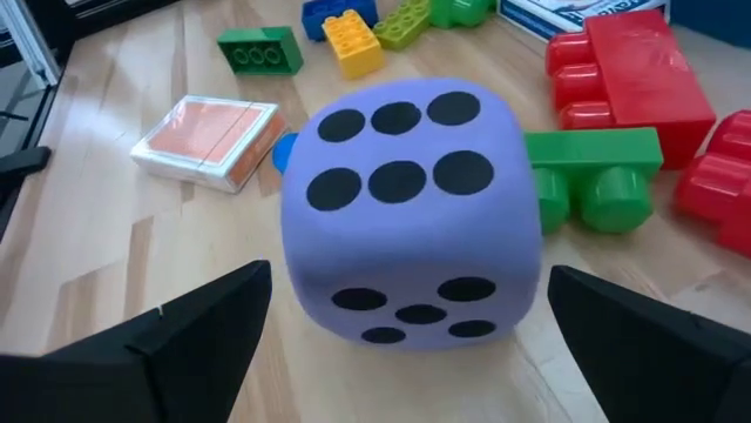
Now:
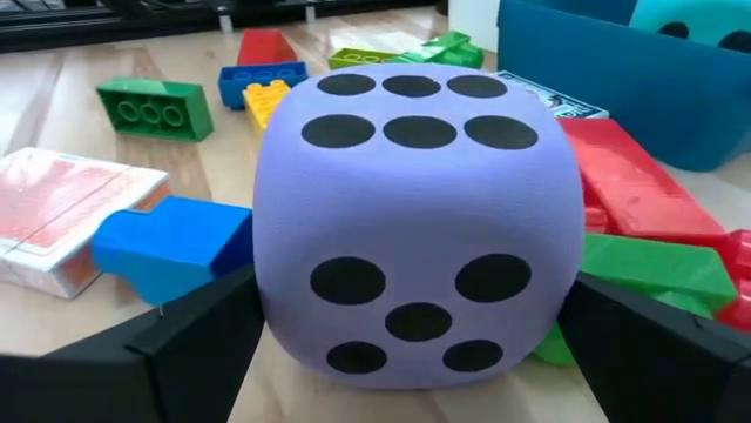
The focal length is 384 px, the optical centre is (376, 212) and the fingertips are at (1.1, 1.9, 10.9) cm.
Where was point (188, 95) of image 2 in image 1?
[281, 38]
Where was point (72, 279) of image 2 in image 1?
[235, 181]
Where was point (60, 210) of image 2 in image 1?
[219, 138]
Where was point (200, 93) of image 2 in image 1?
[290, 34]
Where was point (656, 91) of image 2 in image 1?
out of view
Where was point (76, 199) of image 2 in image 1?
[226, 129]
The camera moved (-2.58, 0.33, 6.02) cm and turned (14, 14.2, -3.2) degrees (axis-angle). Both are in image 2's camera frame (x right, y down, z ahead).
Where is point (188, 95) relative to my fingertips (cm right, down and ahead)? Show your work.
In image 1: (281, 38)
Lens distortion: small
Without the rotation = (281, 38) rotated by (-14, -14.2, 3.2) degrees = (191, 124)
Parallax in y = 124 − 95 = 29 px
Pixels from centre = 124 − 212 = -88 px
Depth = (focal length × move down − pixels from centre × move ahead) / parallax = (384 × 0.33 − (-88) × 6.02) / 29 = (126.72 − (-529.76)) / 29 = 656.48 / 29 = 22.6 cm
Right of the camera = (x − centre x) × depth / focal length = (188 − 376) × 22.6 / 384 = -11.1 cm
Down from the camera = (y − centre y) × depth / focal length = (95 − 212) × 22.6 / 384 = -6.9 cm
Offset = (right, down, depth) − fingertips = (-11.1, -6.9, 22.6) − (1.1, 1.9, 10.9) = (-12.2, -8.8, 11.7) cm
Between the fingers? no
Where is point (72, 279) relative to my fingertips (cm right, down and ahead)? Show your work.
In image 1: (235, 181)
Lens distortion: small
Without the rotation = (235, 181) rotated by (-14, -14.2, 3.2) degrees = (111, 266)
Parallax in x = 111 − 72 = 39 px
Pixels from centre = 111 − 376 = -265 px
Depth = (focal length × move right − pixels from centre × move ahead) / parallax = (384 × (-2.58) − (-265) × 6.02) / 39 = (-990.72 − (-1595.3)) / 39 = 604.58 / 39 = 15.5 cm
Right of the camera ≈ -12.4 cm
Down from the camera ≈ 2.7 cm
Offset = (right, down, depth) − fingertips = (-12.4, 2.7, 15.5) − (1.1, 1.9, 10.9) = (-13.5, 0.8, 4.6) cm
Between the fingers? no
